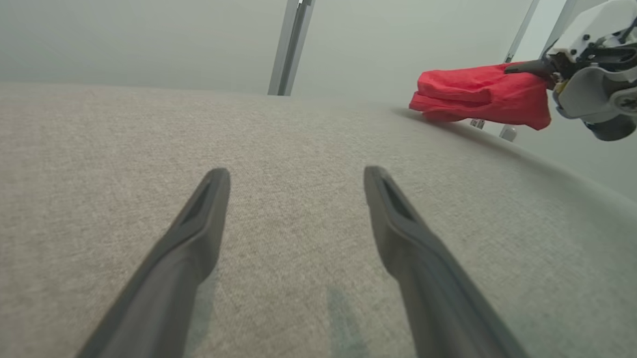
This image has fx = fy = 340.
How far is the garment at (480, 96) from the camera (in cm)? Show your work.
Actual size ≈ 6.6 cm
Edge pixels: (479, 119), (483, 66)
Size in the image = sqrt((483 - 479)^2 + (119 - 66)^2) = 53 px
Distance from the camera = focal length * actual size / size in the image = 340 * 6.6 / 53 = 42.3 cm
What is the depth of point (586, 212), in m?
0.272
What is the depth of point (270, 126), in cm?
25.5
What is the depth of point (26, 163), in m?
0.145
